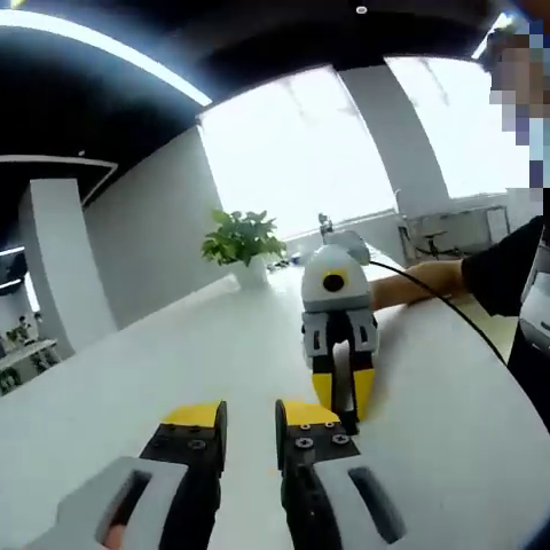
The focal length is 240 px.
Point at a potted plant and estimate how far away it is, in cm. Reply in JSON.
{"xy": [243, 242], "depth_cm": 100.3}
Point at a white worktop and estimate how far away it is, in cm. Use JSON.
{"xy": [93, 401], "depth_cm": 35.6}
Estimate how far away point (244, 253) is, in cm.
96.7
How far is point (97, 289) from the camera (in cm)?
258.2
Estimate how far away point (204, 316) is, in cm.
77.4
